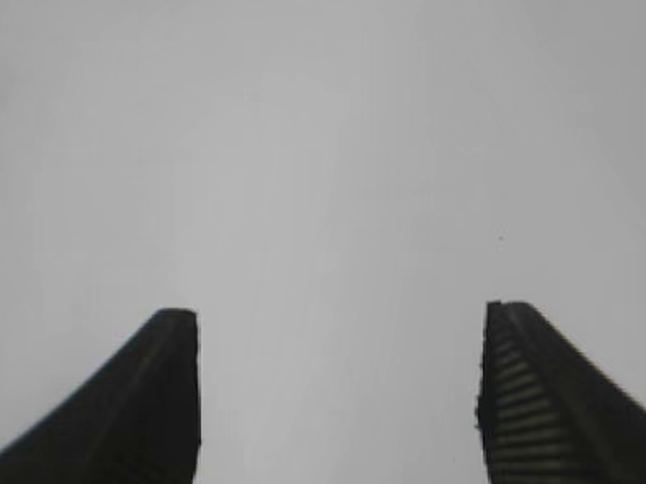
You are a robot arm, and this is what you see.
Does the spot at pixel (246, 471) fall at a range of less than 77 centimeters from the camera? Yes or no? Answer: Yes
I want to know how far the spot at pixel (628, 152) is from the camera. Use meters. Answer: 0.447 meters
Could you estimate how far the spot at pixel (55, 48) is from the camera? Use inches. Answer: 19.1 inches
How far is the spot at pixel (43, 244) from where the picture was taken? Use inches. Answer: 16.2 inches
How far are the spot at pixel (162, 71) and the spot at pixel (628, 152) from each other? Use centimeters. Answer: 27.3 centimeters
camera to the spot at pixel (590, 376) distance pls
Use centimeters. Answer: 9.5 centimeters
